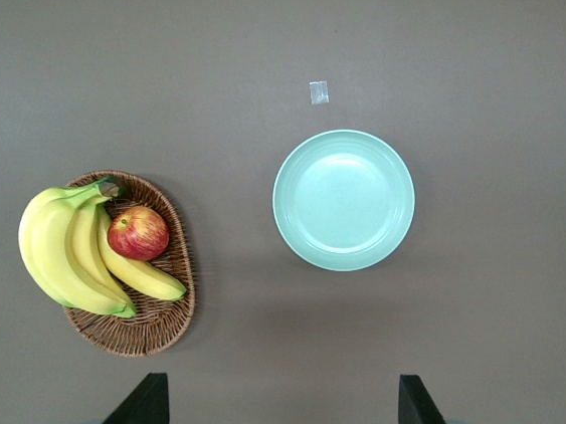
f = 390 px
From the image, the width of the mint-green plate is estimated at 20 cm.
